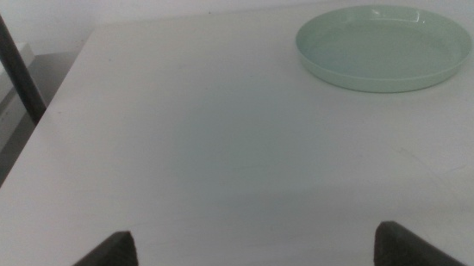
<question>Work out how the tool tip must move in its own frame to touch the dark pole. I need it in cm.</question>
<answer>left by 23.4 cm / up by 1.6 cm / forward by 29.4 cm</answer>
